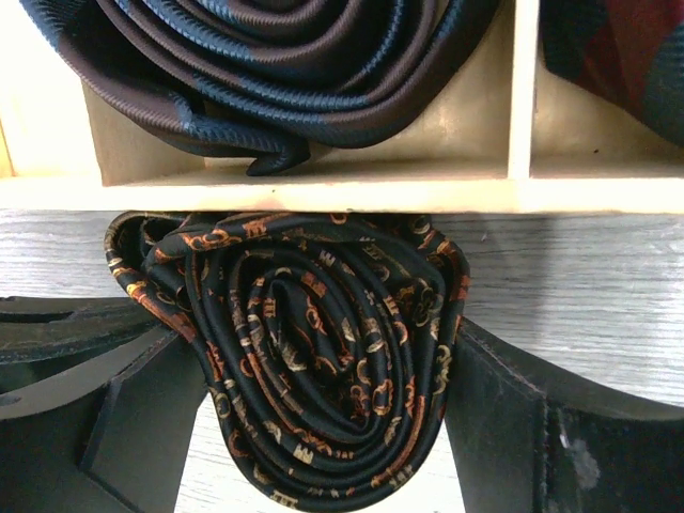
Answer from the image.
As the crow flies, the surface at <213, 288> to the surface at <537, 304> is 3.6 inches.
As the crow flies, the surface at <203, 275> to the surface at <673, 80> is 3.9 inches.
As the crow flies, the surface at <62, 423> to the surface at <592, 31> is 4.6 inches.
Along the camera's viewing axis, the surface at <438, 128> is 5.1 inches out.
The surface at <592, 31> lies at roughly 3.7 inches from the camera.
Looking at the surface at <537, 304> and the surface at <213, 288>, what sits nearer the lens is the surface at <213, 288>.
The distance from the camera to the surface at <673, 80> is 2.5 inches.
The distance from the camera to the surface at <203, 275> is 4.5 inches.
